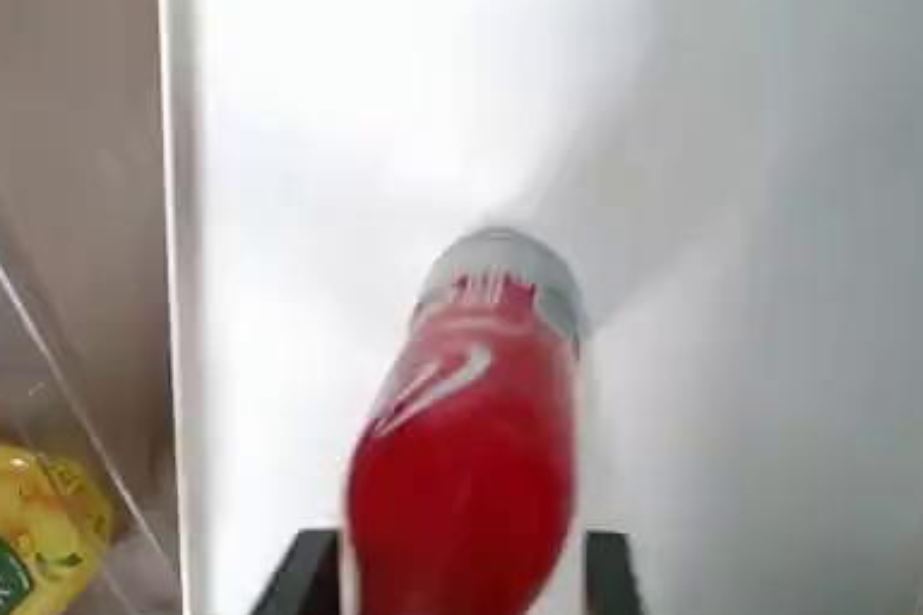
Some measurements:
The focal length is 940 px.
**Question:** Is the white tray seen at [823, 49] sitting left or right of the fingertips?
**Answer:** Confirmed: right.

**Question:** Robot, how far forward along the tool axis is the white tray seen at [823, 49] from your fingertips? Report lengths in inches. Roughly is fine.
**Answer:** Around 5 inches to go.

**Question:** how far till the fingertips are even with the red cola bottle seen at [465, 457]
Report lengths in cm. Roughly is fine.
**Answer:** It's 2 centimetres.

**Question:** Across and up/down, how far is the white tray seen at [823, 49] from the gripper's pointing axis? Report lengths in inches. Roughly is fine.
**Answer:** The gripper should go 4 inches right and 4 inches up.

